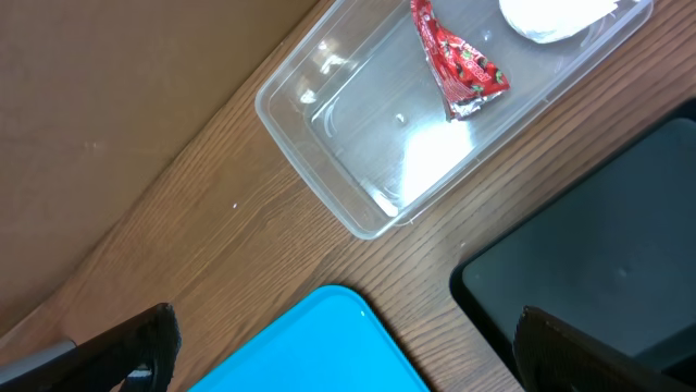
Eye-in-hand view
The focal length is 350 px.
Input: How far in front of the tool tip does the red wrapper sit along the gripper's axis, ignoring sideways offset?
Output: 304 millimeters
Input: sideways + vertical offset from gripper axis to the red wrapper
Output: Right: 128 millimeters and up: 28 millimeters
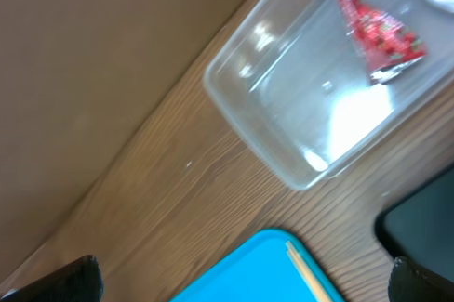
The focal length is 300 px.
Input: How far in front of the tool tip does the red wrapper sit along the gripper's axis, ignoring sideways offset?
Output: 297 millimeters
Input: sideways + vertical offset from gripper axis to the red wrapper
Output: Right: 170 millimeters and up: 47 millimeters
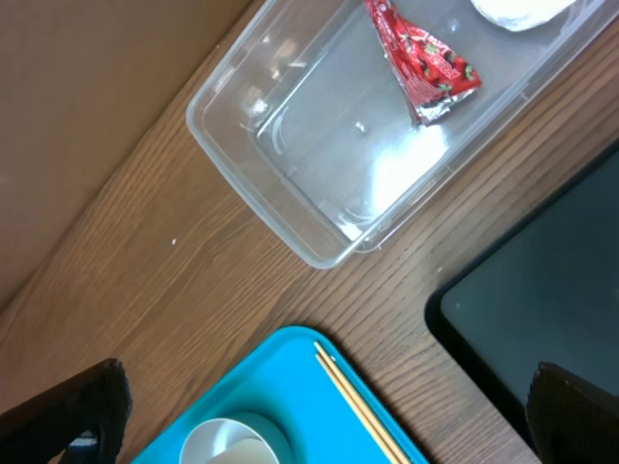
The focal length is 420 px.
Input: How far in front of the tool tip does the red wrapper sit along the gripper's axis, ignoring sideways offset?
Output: 312 millimeters
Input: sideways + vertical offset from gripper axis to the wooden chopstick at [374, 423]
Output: Right: 45 millimeters and down: 264 millimeters
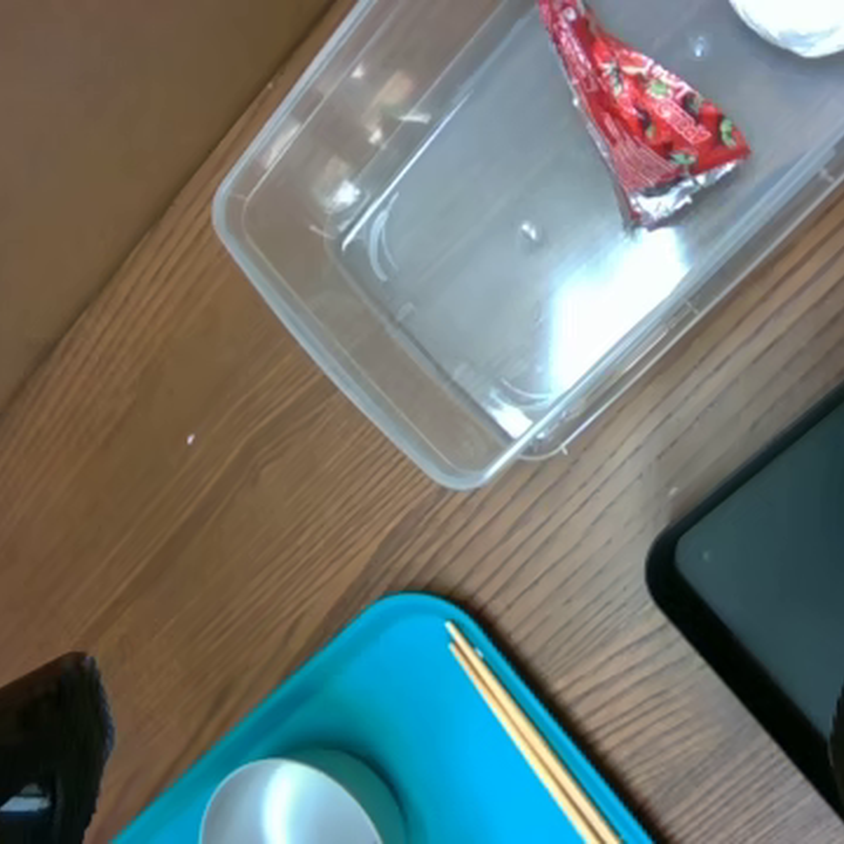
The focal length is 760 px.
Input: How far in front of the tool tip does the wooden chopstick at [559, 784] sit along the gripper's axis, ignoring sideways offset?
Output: 217 millimeters
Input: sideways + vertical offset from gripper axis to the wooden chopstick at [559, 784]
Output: Right: 48 millimeters and down: 276 millimeters
